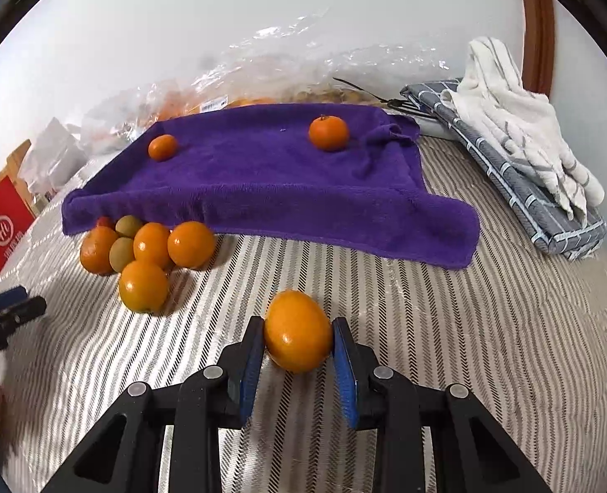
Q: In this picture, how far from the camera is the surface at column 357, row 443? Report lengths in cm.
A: Maybe 8.5 cm.
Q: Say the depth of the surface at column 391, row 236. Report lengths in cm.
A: 15.5 cm or so.
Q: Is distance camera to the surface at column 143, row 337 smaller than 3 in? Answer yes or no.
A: No.
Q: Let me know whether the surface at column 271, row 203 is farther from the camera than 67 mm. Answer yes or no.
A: Yes.
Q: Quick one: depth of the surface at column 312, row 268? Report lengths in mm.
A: I'd say 160 mm.
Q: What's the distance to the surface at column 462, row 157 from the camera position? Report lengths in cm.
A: Close to 26.7 cm.
